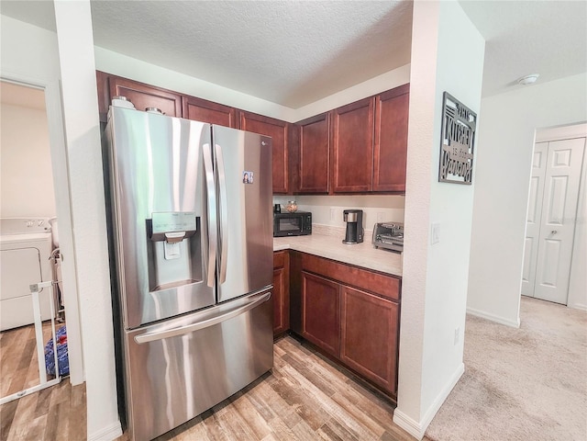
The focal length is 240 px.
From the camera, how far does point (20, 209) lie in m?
2.83

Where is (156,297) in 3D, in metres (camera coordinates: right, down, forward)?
(-0.70, 0.39, 1.22)

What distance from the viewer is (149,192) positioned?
3.84 feet

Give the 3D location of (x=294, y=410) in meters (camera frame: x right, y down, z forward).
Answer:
(0.01, 1.20, 1.52)

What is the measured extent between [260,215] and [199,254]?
0.47 metres

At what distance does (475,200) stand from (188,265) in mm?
2994

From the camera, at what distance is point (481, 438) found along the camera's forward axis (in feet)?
4.40

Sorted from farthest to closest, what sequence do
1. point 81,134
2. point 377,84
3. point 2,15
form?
1. point 377,84
2. point 2,15
3. point 81,134

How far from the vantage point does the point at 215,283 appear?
1.41 meters

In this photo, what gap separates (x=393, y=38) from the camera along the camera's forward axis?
1.59 meters

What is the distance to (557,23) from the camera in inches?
55.3

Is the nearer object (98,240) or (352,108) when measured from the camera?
(98,240)

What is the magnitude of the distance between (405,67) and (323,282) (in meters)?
1.85

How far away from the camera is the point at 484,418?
147 cm

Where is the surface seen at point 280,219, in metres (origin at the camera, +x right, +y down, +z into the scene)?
(-0.14, -0.01, 2.46)

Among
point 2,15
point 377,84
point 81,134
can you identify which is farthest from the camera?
point 377,84

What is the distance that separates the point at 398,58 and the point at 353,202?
1.25 meters

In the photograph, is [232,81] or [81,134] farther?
[232,81]

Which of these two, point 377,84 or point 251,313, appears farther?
point 377,84

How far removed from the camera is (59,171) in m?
1.63

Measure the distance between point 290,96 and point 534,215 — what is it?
3561mm

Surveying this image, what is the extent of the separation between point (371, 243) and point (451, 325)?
845mm

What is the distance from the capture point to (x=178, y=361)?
4.31ft
